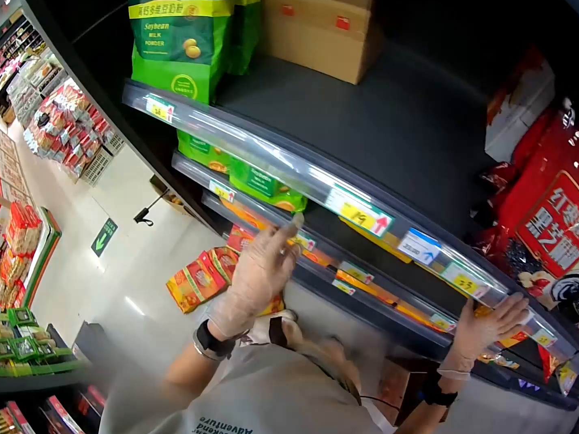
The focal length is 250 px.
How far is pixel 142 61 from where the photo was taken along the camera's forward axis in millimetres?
322

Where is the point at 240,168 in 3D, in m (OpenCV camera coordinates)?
(-0.108, -0.108, 0.544)

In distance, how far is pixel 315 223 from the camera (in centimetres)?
58.8

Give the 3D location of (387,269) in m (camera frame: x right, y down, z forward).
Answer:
(0.227, 0.120, 0.540)

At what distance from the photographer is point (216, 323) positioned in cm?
31.1

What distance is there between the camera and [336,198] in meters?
0.318

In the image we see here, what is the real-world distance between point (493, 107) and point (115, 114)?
0.817 m

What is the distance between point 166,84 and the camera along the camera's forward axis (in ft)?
1.096

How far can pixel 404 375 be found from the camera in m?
0.921

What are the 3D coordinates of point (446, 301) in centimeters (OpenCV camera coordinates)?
(38.3, 20.5, 49.4)

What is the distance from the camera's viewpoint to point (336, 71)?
14.02 inches

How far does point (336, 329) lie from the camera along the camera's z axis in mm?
1263

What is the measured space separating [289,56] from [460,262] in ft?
1.364

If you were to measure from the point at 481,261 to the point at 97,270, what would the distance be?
6.714 feet

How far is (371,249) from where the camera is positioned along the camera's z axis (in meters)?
0.548

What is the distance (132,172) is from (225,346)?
6.919ft

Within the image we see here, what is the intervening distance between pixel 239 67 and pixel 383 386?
1.532m
